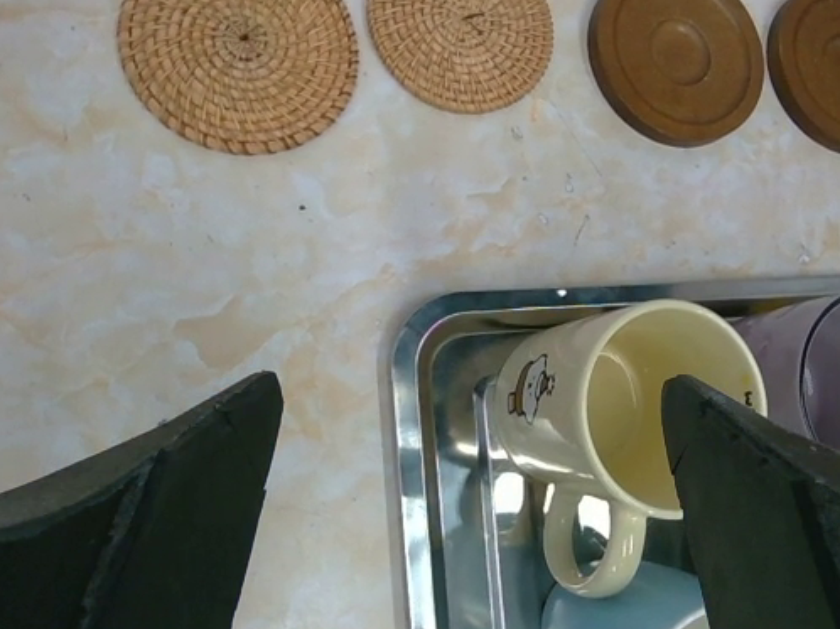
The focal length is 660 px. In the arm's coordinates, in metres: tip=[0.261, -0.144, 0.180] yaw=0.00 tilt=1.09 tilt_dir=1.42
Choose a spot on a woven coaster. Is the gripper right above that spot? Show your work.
Woven coaster: at (235, 36)
Spot straight below the gripper: (378, 416)
Error right in the picture ≈ -0.074 m
Error up in the picture ≈ 0.173 m
Picture right, in the arm's axes = (cos(yaw), sin(yaw)) = (cos(0.00), sin(0.00)) = (1.000, 0.000)
Picture up, in the arm's axes = (-sin(yaw), cos(yaw)) = (0.000, 1.000)
Move = error right · picture right + error up · picture up = -0.074 · (1.000, 0.000) + 0.173 · (0.000, 1.000) = (-0.074, 0.173) m
New position = tip + move = (0.261, -0.144) + (-0.074, 0.173) = (0.187, 0.029) m
Distance to move = √((-0.074)² + 0.173²) = 0.188 m
Lined up (within 0.02 m)? 0.188 ≥ 0.02, so no
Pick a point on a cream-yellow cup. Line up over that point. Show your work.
Cream-yellow cup: at (577, 395)
Spot straight below the gripper: (378, 416)
Error right in the picture ≈ 0.058 m
Error up in the picture ≈ 0.005 m
Picture right, in the arm's axes = (cos(yaw), sin(yaw)) = (cos(0.00), sin(0.00)) = (1.000, 0.000)
Picture up, in the arm's axes = (-sin(yaw), cos(yaw)) = (0.000, 1.000)
Move = error right · picture right + error up · picture up = 0.058 · (1.000, 0.000) + 0.005 · (0.000, 1.000) = (0.058, 0.005) m
New position = tip + move = (0.261, -0.144) + (0.058, 0.005) = (0.319, -0.139) m
Distance to move = √(0.058² + 0.005²) = 0.058 m
Lined up before the move (within 0.02 m)? 0.058 ≥ 0.02, so no
